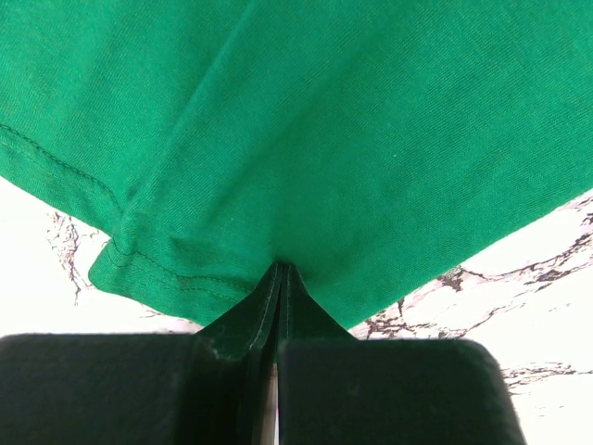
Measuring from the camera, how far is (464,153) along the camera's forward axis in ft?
0.350

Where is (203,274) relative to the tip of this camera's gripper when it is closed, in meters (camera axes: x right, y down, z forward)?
(-0.033, 0.001, 0.001)

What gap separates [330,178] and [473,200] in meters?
0.046

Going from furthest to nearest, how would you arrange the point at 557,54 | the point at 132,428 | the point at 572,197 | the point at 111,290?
the point at 111,290
the point at 572,197
the point at 557,54
the point at 132,428

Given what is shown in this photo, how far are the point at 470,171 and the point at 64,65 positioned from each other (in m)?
0.128

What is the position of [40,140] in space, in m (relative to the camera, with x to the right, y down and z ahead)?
(-0.091, -0.030, 0.127)

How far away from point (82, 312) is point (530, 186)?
222 millimetres

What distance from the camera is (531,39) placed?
0.285ft

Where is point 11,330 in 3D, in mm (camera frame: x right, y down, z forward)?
(-186, 67, 232)

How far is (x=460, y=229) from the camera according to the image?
0.402 ft

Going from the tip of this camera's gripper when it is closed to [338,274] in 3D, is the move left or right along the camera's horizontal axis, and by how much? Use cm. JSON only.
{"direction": "right", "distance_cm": 2.2}

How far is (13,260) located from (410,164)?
0.199m

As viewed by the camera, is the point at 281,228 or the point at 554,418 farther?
the point at 554,418

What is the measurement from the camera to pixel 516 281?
13.3cm

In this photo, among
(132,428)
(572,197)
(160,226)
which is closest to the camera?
(132,428)

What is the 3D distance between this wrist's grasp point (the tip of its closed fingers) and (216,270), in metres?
0.027

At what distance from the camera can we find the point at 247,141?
0.112 m

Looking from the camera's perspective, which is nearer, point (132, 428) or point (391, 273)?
point (132, 428)

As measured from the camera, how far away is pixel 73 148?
0.416 ft

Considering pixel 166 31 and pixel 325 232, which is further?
pixel 325 232

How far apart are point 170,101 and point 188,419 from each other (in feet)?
0.325

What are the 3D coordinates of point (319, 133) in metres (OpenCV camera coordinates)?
(0.006, -0.029, 0.110)

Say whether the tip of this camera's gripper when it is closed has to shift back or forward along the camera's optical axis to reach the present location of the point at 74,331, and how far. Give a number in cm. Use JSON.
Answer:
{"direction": "forward", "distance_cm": 6.8}

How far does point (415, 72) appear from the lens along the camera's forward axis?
96 mm

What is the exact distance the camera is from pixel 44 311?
20.9 cm

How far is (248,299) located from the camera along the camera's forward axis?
0.337ft

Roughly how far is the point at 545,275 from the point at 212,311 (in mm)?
131
